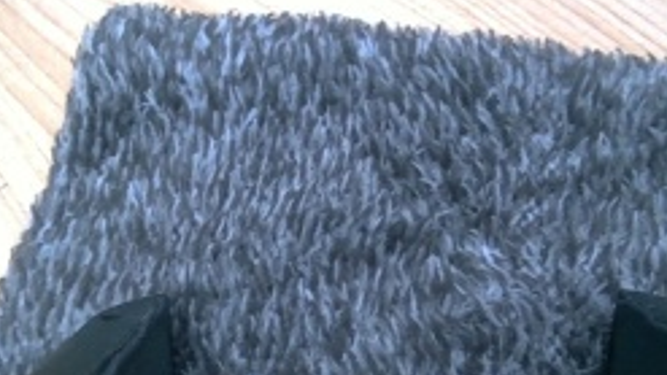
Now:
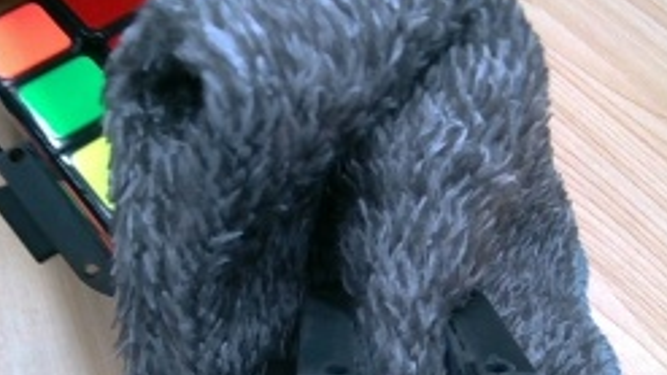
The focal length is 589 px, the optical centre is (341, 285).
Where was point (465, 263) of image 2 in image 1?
moved
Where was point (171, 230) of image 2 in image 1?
moved
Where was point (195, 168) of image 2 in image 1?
moved
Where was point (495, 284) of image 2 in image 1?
moved
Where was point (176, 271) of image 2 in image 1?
moved
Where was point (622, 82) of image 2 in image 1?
out of view
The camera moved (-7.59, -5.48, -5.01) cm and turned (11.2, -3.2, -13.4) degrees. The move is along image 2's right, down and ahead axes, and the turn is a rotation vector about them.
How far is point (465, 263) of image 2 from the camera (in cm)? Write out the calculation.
In image 1: it moved, so can't triangulate
Estimated depth ≈ 8.8 cm
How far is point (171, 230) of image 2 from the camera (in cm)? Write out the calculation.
In image 1: it moved, so can't triangulate
Estimated depth ≈ 8.1 cm
